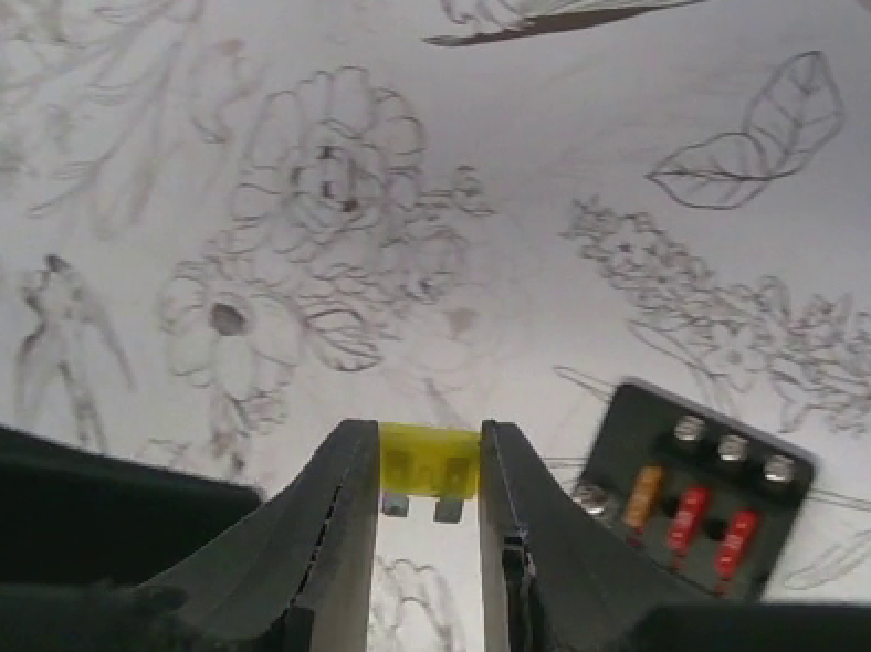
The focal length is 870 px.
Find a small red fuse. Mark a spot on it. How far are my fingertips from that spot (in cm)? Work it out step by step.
Where the fingertips would meet: at (404, 444), depth ≈ 14.9 cm
Small red fuse: at (693, 505), depth ≈ 26.1 cm
Ahead = object depth − fingertip depth = 26.1 − 14.9 = 11.2 cm
Right of the fingertips ≈ 8.2 cm
Down from the fingertips ≈ 3.2 cm
Total distance = √(ahead² + right² + down²) = √(11.2² + 8.2² + 3.2²) = 14.2 cm
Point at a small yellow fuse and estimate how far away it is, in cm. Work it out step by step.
Location: (427, 460)
Edges: (425, 493), (431, 429)
Size in pixels = √((431 − 425)² + (493 − 429)²) = 64 px
True size ≈ 1.1 cm
Depth = focal length × true size ÷ size in pixels = 870 × 1.1 ÷ 64 = 15.0 cm
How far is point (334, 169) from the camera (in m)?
0.386
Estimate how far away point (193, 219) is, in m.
0.433
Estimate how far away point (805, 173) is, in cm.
27.9
